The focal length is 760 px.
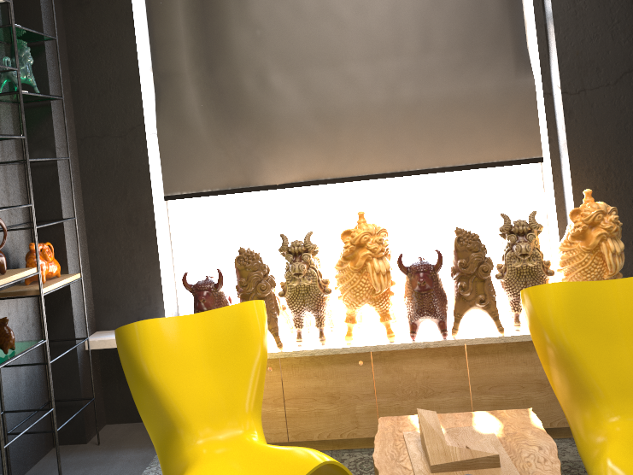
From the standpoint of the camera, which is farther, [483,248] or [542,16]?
[542,16]

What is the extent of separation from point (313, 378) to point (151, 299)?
122cm

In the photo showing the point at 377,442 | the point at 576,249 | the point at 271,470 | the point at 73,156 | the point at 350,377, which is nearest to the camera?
the point at 271,470

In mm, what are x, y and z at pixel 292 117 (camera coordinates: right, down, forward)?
(-137, -688, 4298)

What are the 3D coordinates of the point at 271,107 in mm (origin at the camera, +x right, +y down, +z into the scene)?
(-260, -748, 4295)

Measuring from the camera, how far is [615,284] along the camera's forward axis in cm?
306

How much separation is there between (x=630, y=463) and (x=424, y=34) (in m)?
2.53

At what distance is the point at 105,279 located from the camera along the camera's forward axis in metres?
4.54

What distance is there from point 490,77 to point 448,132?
15.1 inches

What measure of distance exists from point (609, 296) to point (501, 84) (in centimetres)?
156

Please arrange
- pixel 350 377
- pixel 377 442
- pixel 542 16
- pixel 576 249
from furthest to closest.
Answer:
pixel 542 16, pixel 350 377, pixel 576 249, pixel 377 442

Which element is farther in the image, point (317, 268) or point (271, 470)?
point (317, 268)

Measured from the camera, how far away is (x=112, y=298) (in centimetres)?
455

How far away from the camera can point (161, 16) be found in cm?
432

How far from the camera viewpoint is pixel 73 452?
13.9 feet

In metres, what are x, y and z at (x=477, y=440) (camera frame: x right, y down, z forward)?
(0.62, 0.77, 3.06)

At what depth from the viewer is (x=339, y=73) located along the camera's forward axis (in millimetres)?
4264

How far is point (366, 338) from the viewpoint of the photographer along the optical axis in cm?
391

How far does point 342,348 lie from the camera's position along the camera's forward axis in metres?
3.79

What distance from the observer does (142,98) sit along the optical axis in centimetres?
438

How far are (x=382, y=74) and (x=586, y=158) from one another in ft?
3.85

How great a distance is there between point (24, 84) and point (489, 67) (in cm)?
262

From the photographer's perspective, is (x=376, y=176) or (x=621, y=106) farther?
(x=376, y=176)
